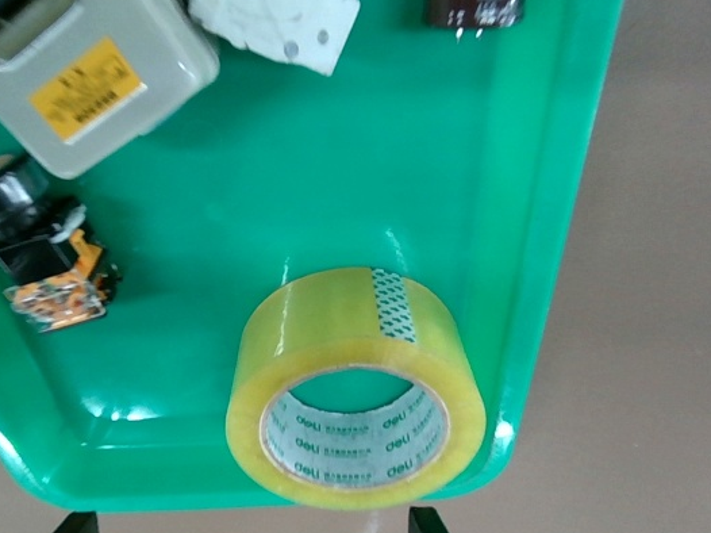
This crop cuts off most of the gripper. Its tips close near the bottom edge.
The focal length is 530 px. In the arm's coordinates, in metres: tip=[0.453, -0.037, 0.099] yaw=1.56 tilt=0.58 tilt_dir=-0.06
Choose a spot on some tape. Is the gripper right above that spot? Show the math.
Tape: pixel (356, 387)
Spot straight below the gripper: (267, 387)
Gap right in the image ~ 0.042 m
Gap up in the image ~ -0.049 m
Image right, in the arm's axes = (cos(yaw), sin(yaw)) = (cos(1.56), sin(1.56)) = (0.011, 1.000)
Image up, in the arm's axes = (-sin(yaw), cos(yaw)) = (-1.000, 0.011)
Move = gap right * image right + gap up * image up = 0.042 * (0.011, 1.000) + (-0.049) * (-1.000, 0.011) = (0.049, 0.041) m
Target = tip + move = (0.453, -0.037) + (0.049, 0.041) = (0.502, 0.004) m
Distance to move = sqrt(0.049**2 + 0.041**2) = 0.064 m
Lined up (within 0.02 m)? 0.064 >= 0.02, so no
